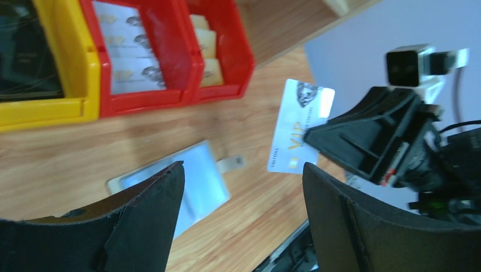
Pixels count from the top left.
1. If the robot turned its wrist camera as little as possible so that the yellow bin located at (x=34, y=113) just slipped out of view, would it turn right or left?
right
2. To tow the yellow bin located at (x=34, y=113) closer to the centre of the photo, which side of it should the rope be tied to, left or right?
right
